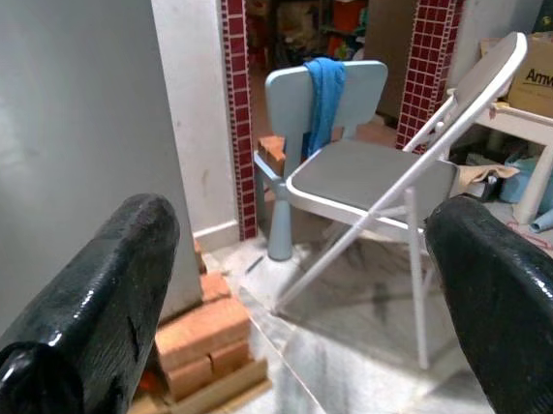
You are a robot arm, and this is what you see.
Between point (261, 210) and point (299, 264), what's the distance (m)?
~0.248 m
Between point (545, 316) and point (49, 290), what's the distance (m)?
~0.078 m
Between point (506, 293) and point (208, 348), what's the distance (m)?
~0.878 m
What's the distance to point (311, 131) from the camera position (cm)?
~112.9 cm
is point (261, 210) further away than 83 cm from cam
yep
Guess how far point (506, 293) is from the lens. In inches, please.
~2.7 in
